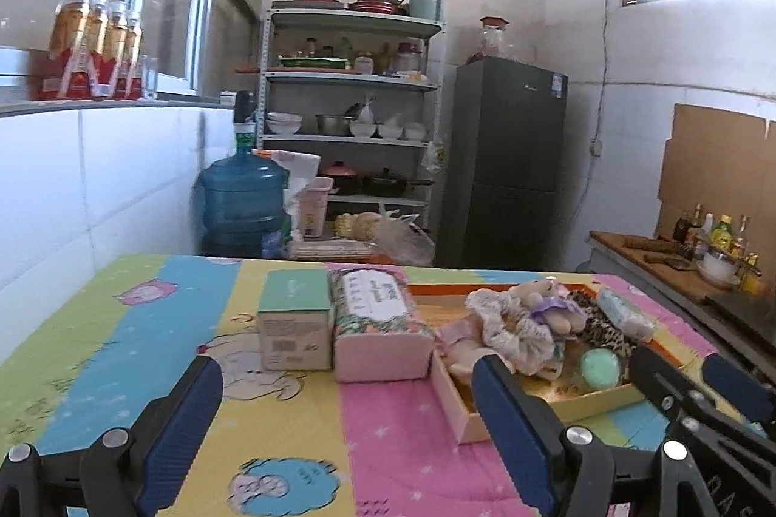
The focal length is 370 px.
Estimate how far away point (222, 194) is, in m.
1.03
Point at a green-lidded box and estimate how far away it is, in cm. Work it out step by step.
Location: (294, 321)
Edges: (257, 319), (332, 318)
Span in pixels = sqrt((332 - 257)^2 + (319 - 318)^2) = 75 px
True span: about 6.5 cm
Distance = focal length * true span / span in pixels = 370 * 6.5 / 75 = 32.1 cm
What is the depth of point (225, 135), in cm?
129.1
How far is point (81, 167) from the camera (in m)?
0.44
